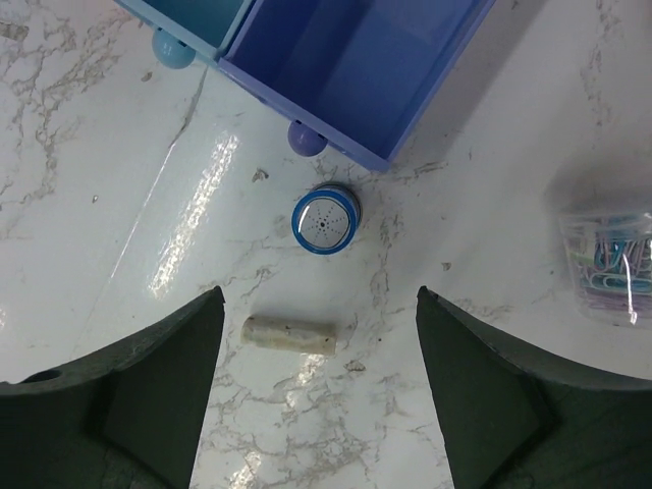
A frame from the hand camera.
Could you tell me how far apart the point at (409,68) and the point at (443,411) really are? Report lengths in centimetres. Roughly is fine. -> roughly 17cm
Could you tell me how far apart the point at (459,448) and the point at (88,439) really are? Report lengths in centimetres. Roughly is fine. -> roughly 9cm
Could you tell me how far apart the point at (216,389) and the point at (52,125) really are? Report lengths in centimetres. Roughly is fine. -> roughly 19cm
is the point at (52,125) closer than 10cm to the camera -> nope
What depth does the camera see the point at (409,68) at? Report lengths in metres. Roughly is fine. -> roughly 0.21m
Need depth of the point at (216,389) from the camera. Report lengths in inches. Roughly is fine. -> roughly 10in
